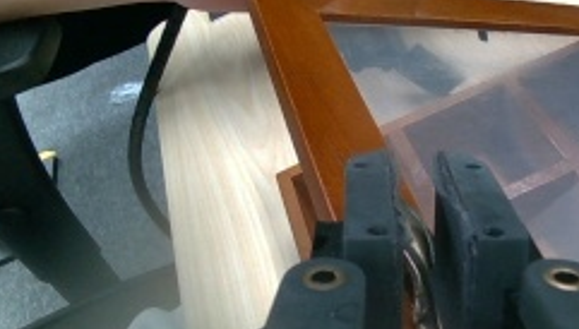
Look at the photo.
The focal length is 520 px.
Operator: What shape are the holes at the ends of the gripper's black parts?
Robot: They are round.
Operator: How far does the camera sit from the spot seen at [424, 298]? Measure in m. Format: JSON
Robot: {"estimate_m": 0.104}
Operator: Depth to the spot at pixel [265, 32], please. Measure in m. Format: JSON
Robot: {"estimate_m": 0.215}
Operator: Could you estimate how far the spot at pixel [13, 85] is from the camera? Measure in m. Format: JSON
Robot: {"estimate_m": 0.353}
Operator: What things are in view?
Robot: A black gripper, a reddish-brown wooden frame with a clear panel, a pale wooden table, a black cable and a grey floor are in view.
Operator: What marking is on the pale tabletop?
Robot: Light wood grain
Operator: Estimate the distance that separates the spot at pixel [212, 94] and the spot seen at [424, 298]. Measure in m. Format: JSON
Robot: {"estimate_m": 0.336}
